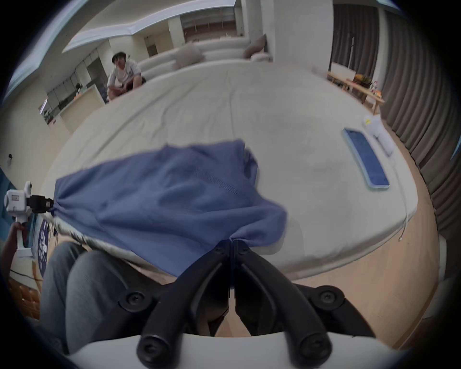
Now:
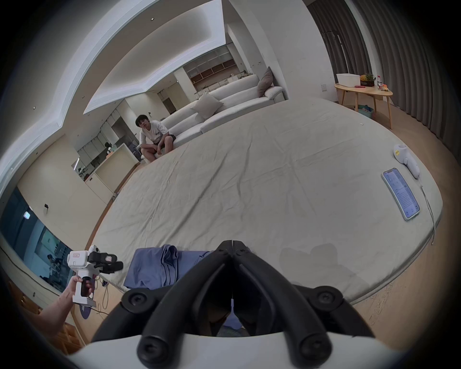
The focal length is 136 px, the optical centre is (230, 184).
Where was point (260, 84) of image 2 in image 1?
[249, 47]
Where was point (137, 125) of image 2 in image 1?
[113, 61]
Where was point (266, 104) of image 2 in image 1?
[246, 64]
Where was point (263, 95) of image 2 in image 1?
[248, 58]
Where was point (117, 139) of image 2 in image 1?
[89, 80]
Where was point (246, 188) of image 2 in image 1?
[178, 110]
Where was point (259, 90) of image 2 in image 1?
[246, 52]
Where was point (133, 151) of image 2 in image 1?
[102, 94]
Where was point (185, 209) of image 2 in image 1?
[117, 130]
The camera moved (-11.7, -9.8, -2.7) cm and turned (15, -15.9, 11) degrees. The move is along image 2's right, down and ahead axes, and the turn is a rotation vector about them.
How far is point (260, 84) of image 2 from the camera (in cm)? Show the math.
Same point in image 1: (249, 47)
Lens distortion: too large to triangulate
Depth ≈ 164.9 cm
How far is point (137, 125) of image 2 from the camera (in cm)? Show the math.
Same point in image 1: (113, 61)
Lens distortion: too large to triangulate
Depth ≈ 177.9 cm
